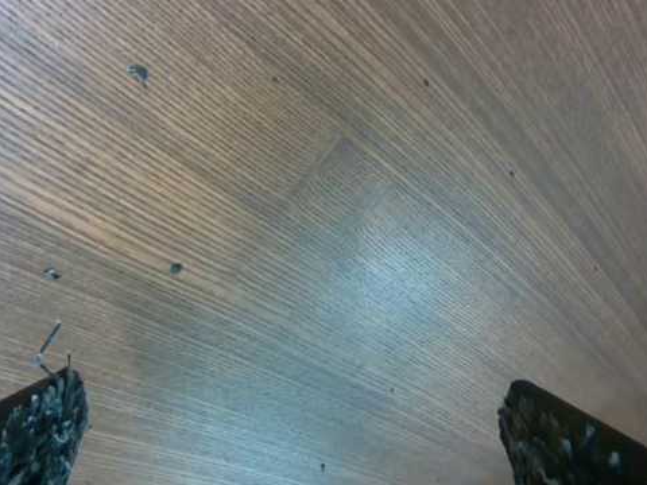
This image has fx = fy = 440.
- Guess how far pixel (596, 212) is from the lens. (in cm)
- ~28.3 cm
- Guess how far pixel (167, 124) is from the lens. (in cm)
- ~16.6 cm
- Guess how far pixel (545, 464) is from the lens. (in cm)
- ~8.3 cm
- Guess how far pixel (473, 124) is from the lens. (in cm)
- ~22.0 cm
